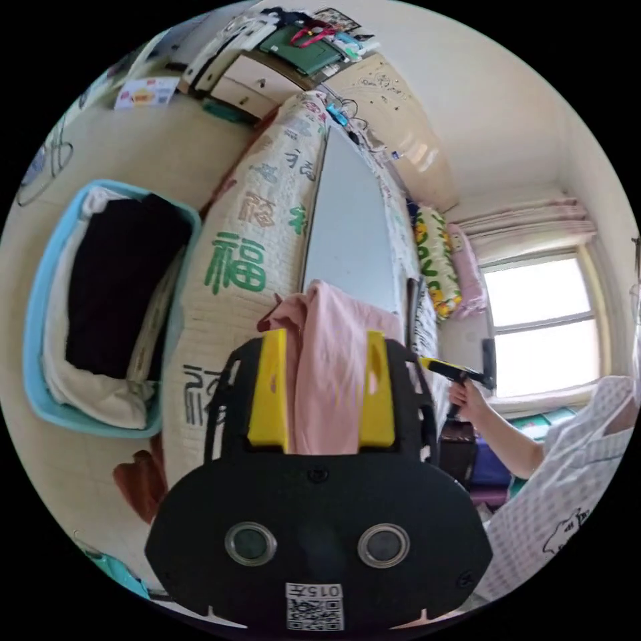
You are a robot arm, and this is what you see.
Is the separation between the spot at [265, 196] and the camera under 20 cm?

no

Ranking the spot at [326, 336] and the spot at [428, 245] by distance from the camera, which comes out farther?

the spot at [428, 245]

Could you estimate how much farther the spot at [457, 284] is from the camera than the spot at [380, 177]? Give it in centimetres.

24.7 cm

